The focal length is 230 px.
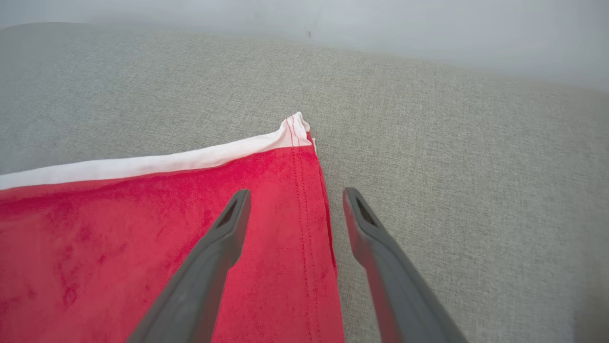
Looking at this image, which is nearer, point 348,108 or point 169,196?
point 169,196

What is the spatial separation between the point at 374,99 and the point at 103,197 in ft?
0.780

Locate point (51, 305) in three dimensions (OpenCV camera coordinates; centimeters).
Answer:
(-17.1, 7.8, 14.5)

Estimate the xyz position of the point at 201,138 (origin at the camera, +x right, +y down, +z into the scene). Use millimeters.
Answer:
(-88, -44, 197)

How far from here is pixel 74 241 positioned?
16.3cm

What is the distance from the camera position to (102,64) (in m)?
0.252

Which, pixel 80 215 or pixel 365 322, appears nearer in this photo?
pixel 365 322

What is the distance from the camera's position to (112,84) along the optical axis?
234mm

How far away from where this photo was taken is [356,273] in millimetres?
150

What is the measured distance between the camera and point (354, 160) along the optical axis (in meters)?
0.179

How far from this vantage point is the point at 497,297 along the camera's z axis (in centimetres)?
13.7

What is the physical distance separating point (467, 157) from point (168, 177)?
0.231m

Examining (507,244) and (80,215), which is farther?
(80,215)

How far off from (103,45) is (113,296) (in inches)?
11.83

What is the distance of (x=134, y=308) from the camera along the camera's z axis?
14.4 cm

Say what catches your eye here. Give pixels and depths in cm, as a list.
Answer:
- stitched hem (304, 200): 16.6 cm

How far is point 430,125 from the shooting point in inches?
7.42

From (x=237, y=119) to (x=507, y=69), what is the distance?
1.299 feet
